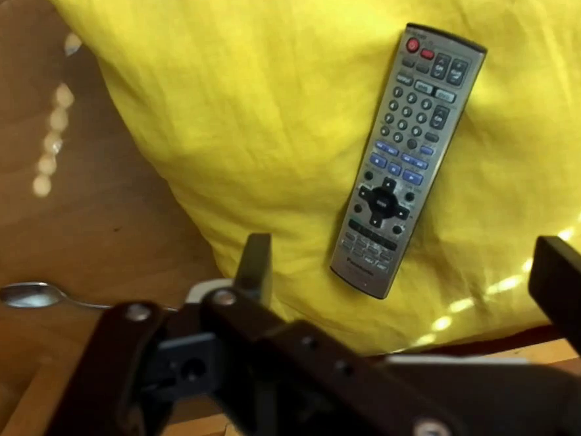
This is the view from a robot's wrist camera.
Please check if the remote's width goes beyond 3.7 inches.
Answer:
no
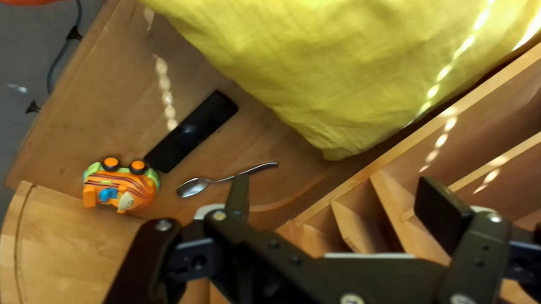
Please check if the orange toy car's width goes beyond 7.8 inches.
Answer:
no
